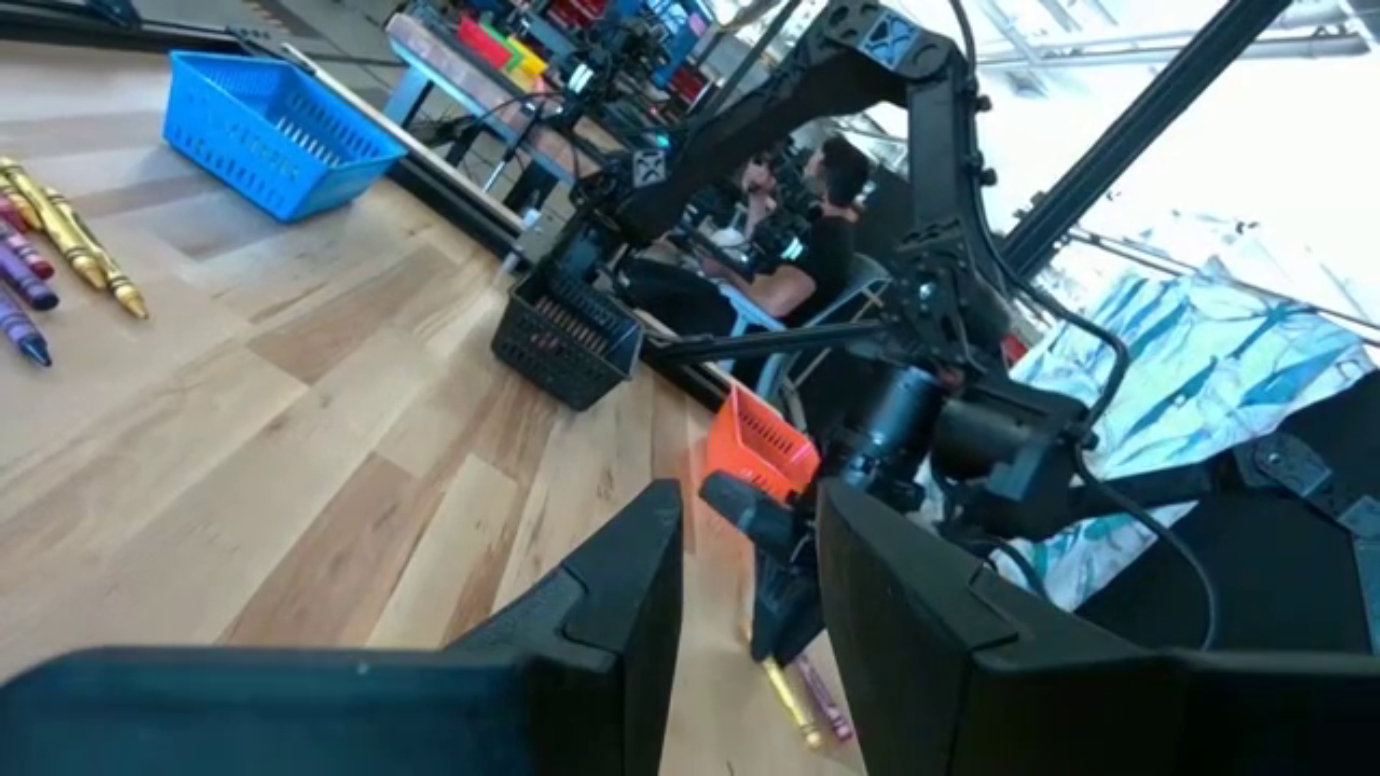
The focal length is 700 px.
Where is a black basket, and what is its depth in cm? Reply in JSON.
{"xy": [568, 337], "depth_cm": 52.6}
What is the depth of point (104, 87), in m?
0.459
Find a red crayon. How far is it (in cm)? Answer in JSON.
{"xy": [11, 238], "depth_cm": 30.4}
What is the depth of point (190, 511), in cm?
26.8
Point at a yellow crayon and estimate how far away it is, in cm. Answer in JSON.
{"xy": [126, 294], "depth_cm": 32.4}
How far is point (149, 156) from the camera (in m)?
0.433
